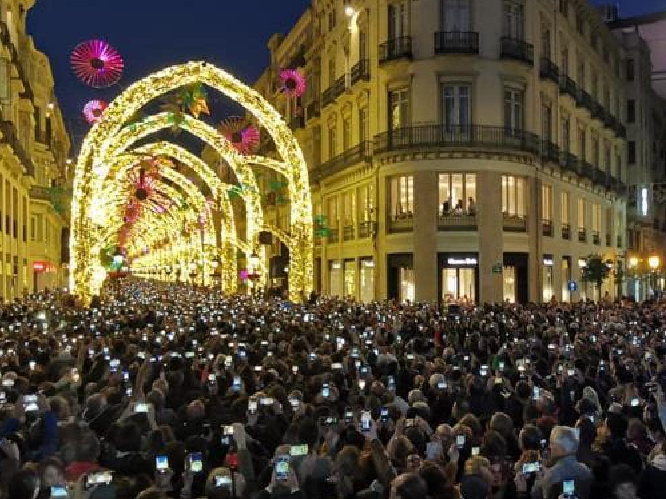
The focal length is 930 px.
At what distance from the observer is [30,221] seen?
194ft

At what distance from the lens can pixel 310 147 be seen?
5552 cm

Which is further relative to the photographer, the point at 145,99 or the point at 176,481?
the point at 145,99

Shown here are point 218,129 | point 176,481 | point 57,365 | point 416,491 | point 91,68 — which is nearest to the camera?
point 416,491

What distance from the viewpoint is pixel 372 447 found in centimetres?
814

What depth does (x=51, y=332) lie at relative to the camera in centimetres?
1933

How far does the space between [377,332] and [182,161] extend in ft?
80.7

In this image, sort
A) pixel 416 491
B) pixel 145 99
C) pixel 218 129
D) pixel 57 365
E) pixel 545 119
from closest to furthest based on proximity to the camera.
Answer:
pixel 416 491
pixel 57 365
pixel 145 99
pixel 218 129
pixel 545 119

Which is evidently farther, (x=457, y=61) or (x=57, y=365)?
(x=457, y=61)

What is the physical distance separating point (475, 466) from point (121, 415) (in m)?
4.21

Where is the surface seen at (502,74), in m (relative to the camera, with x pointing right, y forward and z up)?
(7.18, 39.45, 7.42)

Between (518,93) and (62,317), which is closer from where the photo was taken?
(62,317)

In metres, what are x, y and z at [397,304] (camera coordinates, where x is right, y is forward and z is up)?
(2.20, 31.94, -1.89)

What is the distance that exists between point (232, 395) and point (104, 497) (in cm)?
486

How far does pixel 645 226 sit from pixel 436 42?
3782 cm

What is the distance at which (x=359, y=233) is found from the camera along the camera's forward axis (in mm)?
45310

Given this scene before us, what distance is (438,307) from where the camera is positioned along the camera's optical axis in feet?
95.4

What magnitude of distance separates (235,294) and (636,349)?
83.2ft

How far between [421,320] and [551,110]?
79.6 ft

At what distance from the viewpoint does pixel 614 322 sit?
71.0 ft

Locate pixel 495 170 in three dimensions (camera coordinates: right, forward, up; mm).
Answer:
(6847, 39334, 3339)

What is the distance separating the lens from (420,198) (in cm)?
3896

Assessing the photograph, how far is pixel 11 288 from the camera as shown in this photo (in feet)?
150
